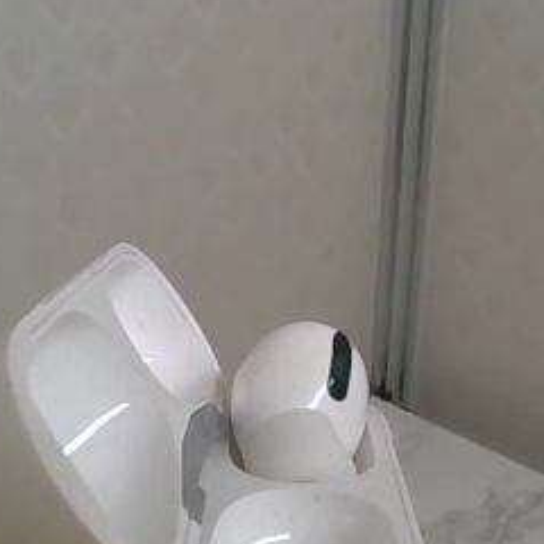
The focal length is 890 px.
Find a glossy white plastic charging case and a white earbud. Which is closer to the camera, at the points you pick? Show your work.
Glossy white plastic charging case: at (89, 481), depth ≈ 6.1 cm
White earbud: at (300, 388), depth ≈ 9.0 cm
Depths: 6.1 < 9.0
Answer: glossy white plastic charging case
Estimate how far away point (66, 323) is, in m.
0.072
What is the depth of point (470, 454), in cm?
84.1
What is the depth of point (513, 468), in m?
0.821
